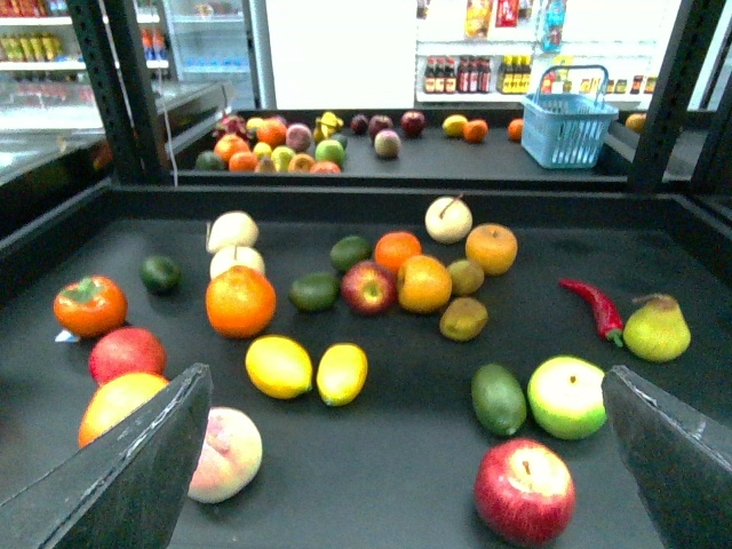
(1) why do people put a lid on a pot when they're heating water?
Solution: the lid keeps heat and steam in, so the water boils faster.
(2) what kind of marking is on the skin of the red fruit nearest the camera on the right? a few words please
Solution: small pale speckles
(3) Shift the hand to face the red apple at (525, 490): how much over and up or down?
Solution: Right: 119 mm, down: 259 mm.
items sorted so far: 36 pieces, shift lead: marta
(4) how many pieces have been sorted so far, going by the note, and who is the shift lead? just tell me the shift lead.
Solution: the shift lead is marta.
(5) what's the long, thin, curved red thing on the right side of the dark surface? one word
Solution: chili
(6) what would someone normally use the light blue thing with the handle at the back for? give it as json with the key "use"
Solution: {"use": "carrying shopping"}
